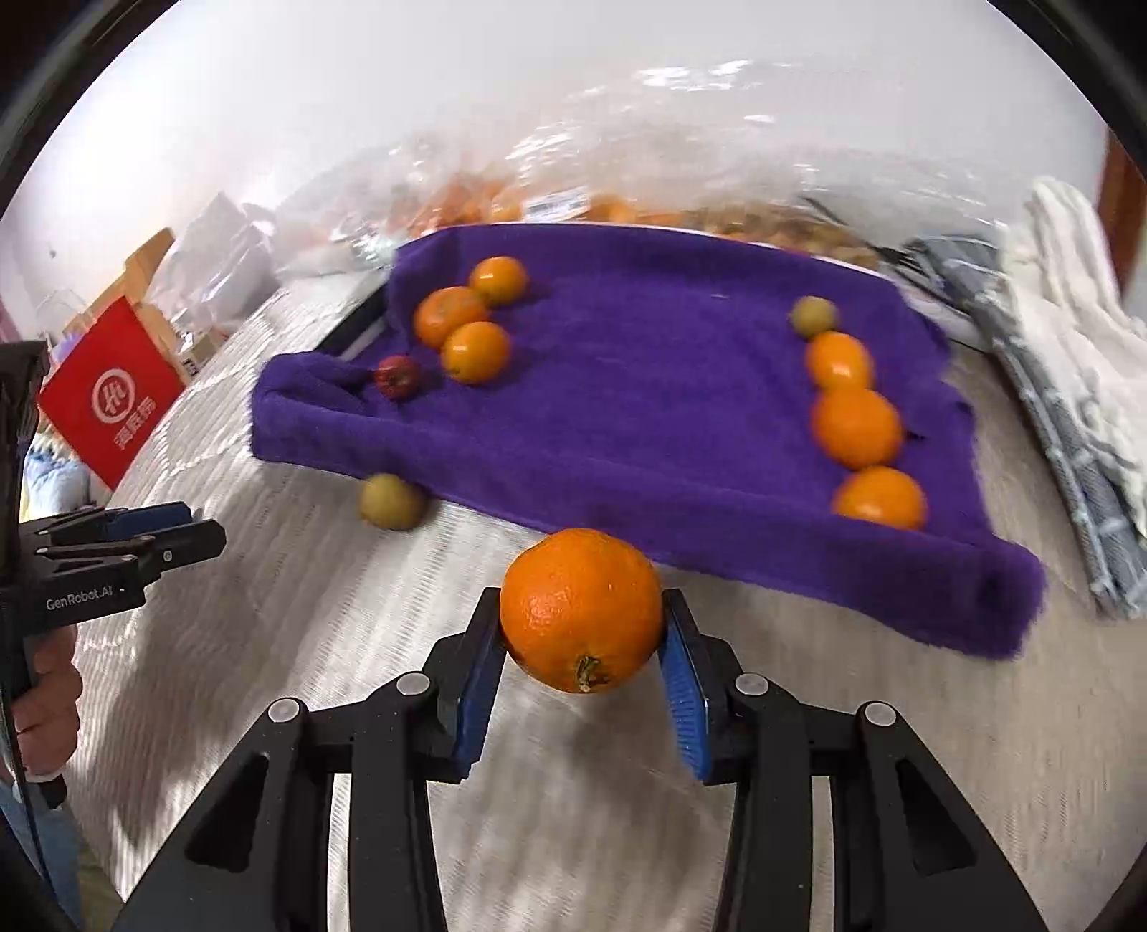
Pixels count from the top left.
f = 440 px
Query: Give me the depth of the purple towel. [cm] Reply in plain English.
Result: The purple towel sits about 19.4 centimeters away.
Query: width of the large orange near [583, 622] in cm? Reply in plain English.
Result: Best guess: 3.8 centimeters.
